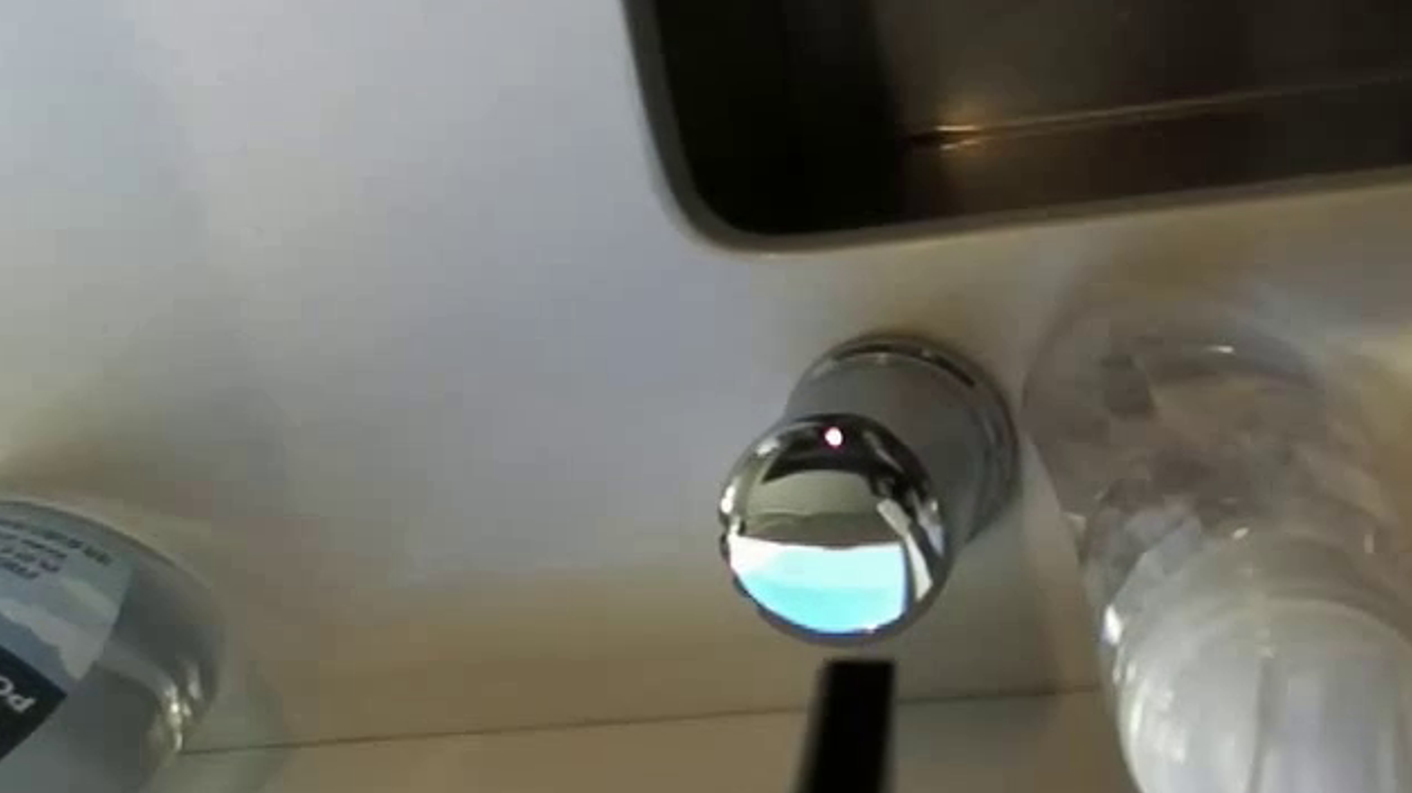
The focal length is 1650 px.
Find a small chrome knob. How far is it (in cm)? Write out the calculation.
Pixel: (866, 488)
Opposite edges: (778, 422), (955, 557)
Size in the image = sqrt((955 - 778)^2 + (557 - 422)^2) = 223 px
True size: about 3.7 cm
Depth = focal length * true size / size in the image = 1650 * 3.7 / 223 = 27.4 cm
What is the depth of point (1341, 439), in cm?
31.2
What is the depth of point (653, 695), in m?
0.357
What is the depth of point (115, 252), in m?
0.329
